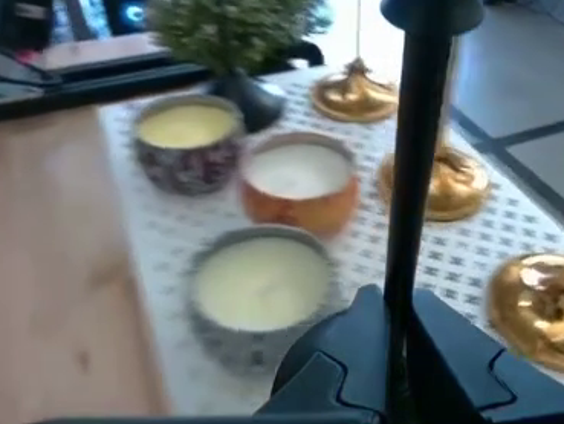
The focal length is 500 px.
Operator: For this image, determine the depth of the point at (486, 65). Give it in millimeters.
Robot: The estimated depth of the point at (486, 65) from the camera is 2480 mm.
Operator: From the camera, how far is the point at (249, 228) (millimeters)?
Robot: The point at (249, 228) is at a depth of 218 mm.
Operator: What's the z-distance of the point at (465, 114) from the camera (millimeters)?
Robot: The image puts the point at (465, 114) at a depth of 2139 mm.
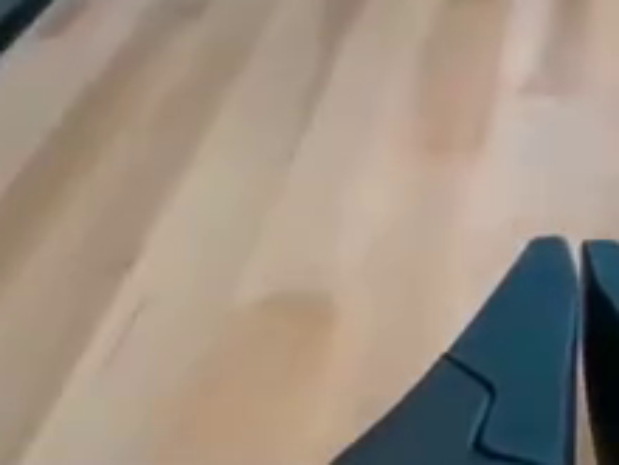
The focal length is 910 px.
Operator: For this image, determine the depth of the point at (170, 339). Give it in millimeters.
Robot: The estimated depth of the point at (170, 339) from the camera is 354 mm.
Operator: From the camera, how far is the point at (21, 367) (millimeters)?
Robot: The point at (21, 367) is at a depth of 357 mm.
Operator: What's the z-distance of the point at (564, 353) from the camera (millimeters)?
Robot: The image puts the point at (564, 353) at a depth of 74 mm.
